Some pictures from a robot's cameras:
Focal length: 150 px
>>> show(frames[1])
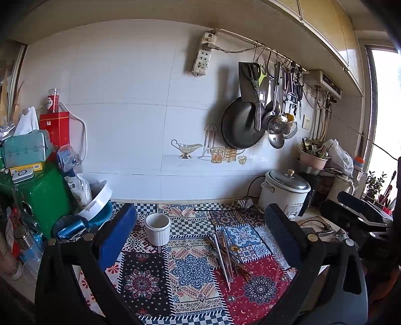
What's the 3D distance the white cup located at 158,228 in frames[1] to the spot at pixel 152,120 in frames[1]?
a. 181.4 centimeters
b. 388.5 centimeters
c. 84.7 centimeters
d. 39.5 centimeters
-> d
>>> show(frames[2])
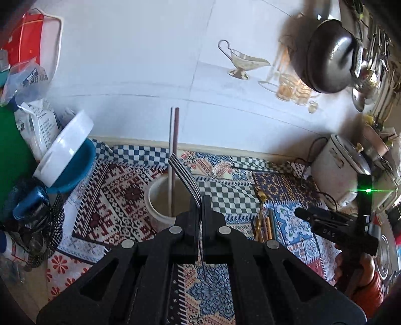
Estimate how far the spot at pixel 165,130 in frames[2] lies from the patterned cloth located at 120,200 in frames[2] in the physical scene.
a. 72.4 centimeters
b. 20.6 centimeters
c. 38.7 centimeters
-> b
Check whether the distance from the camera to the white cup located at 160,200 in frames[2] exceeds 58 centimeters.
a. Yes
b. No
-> b
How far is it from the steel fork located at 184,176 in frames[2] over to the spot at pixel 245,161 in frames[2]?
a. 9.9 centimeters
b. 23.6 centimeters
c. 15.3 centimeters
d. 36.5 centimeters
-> d
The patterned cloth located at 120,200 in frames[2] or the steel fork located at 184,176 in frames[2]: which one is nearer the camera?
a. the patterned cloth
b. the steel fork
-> b
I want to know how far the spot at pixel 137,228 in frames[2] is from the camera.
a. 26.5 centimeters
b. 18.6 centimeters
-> a
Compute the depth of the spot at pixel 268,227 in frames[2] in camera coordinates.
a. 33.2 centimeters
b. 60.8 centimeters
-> a
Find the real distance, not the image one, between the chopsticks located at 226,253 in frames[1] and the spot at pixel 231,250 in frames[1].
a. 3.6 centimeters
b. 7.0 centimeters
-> a
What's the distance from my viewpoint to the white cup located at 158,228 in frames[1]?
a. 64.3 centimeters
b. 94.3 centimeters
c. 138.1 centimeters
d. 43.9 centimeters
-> d
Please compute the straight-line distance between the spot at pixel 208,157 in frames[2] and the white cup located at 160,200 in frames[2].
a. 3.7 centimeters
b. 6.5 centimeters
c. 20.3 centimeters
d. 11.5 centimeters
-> c
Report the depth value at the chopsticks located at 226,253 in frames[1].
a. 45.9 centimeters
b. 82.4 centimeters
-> a
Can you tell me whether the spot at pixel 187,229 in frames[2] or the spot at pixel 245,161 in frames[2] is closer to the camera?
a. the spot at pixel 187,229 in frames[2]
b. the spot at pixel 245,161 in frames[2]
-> a
